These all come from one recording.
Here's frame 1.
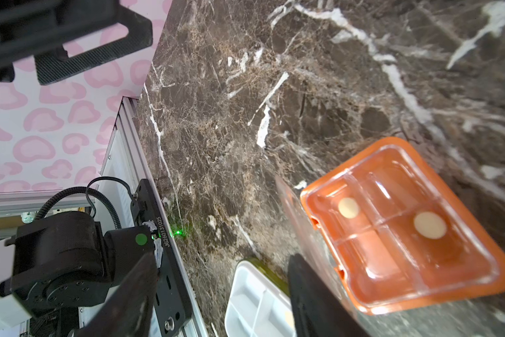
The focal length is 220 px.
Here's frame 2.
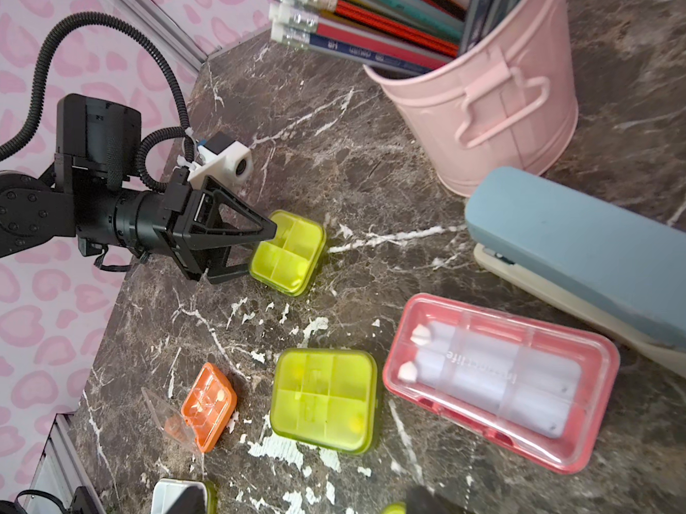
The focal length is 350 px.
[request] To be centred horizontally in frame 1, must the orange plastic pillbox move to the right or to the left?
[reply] Left.
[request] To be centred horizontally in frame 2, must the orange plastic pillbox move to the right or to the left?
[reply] Right.
